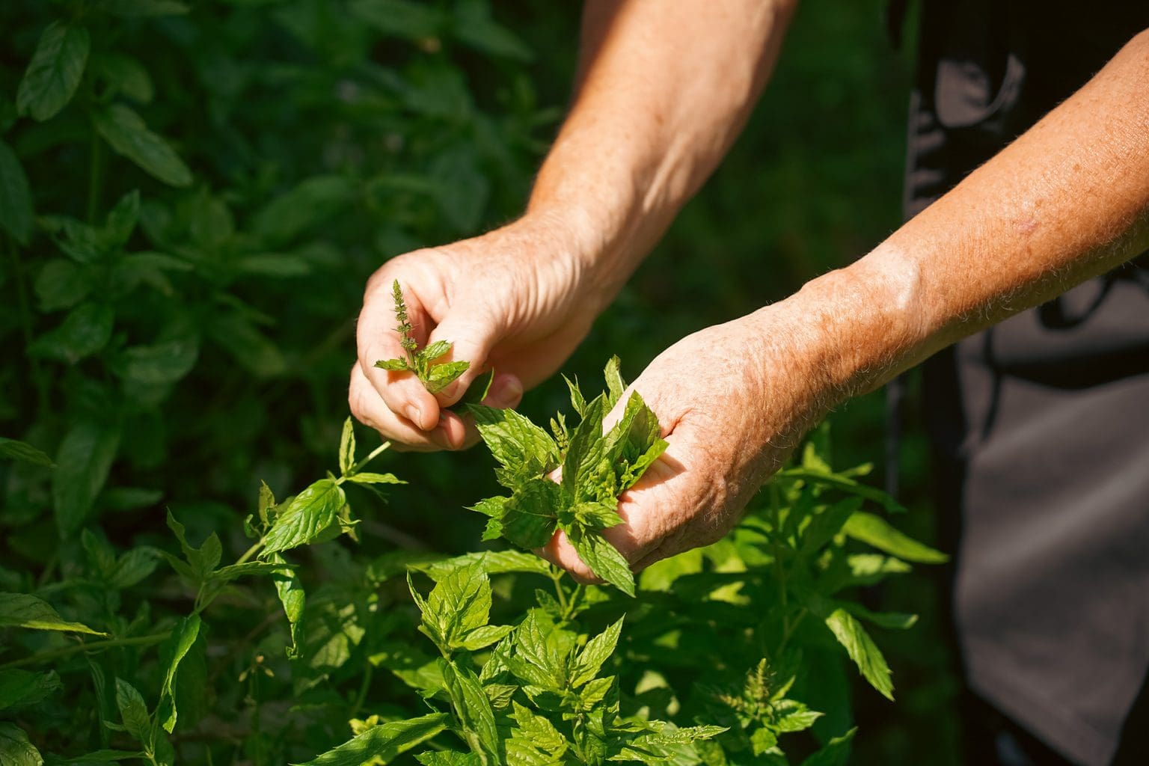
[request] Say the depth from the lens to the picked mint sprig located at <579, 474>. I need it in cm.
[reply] 57.0
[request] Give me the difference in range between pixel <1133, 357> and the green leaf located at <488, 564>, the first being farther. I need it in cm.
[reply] 19.4
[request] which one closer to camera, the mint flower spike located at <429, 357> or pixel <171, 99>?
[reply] mint flower spike located at <429, 357>
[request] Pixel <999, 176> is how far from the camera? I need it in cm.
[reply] 63.0
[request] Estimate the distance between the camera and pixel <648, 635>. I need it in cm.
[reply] 65.2
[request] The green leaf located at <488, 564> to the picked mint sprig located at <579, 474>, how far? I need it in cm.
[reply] 7.2
